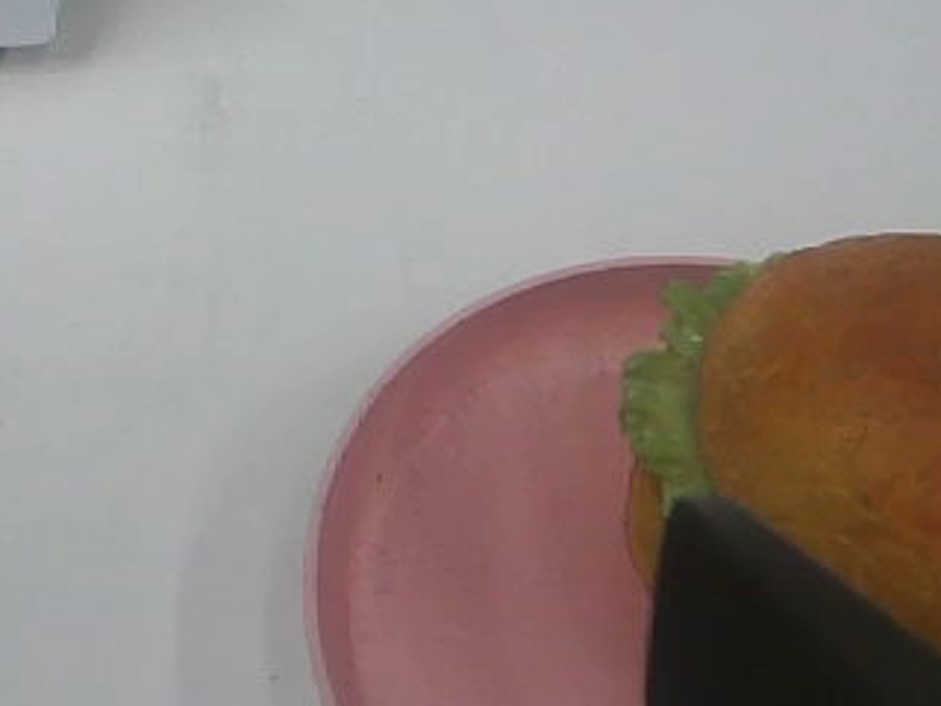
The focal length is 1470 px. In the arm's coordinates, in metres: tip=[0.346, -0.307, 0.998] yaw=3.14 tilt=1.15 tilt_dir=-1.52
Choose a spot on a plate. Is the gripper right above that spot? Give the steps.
Plate: at (460, 554)
Spot straight below the gripper: below the image
Gap right in the image ≈ 0.033 m
Gap up in the image ≈ 0.149 m
Image right, in the arm's axes = (cos(yaw), sin(yaw)) = (cos(3.14), sin(3.14)) = (-1.000, 0.002)
Image up, in the arm's axes = (-sin(yaw), cos(yaw)) = (-0.002, -1.000)
Move = gap right × image right + gap up × image up = 0.033 × (-1.000, 0.002) + 0.149 × (-0.002, -1.000) = (-0.033, -0.149) m
Goal = tip + move = (0.346, -0.307) + (-0.033, -0.149) = (0.313, -0.456) m
Length of the move = √((-0.033)² + (-0.149)²) = 0.153 m
Lined up (within 0.02 m)? 0.153 ≥ 0.02, so no
